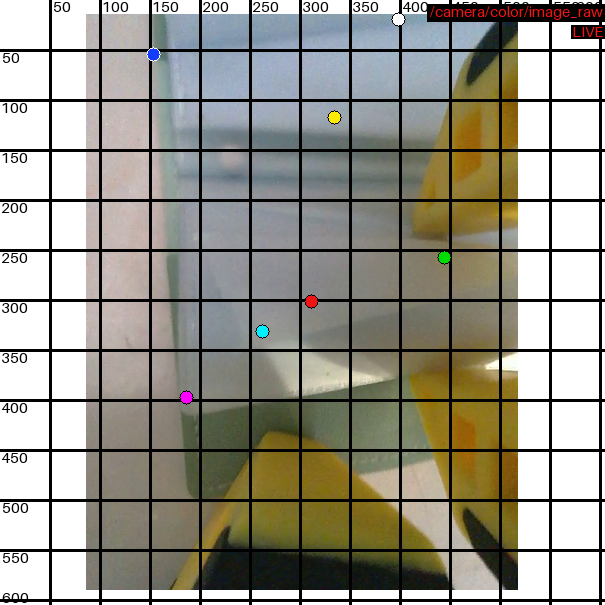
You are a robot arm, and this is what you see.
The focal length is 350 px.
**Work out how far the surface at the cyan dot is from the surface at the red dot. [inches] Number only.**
0.5

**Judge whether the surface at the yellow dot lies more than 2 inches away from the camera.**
yes

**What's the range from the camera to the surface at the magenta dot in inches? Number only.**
3.2

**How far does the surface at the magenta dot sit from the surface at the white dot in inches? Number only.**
4.4

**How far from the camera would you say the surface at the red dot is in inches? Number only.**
2.9

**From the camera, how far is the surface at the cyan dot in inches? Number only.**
2.8

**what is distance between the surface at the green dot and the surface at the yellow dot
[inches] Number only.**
1.8

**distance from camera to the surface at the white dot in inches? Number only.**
3.7

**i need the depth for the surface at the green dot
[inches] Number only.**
3.3

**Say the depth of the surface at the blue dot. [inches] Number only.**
3.2

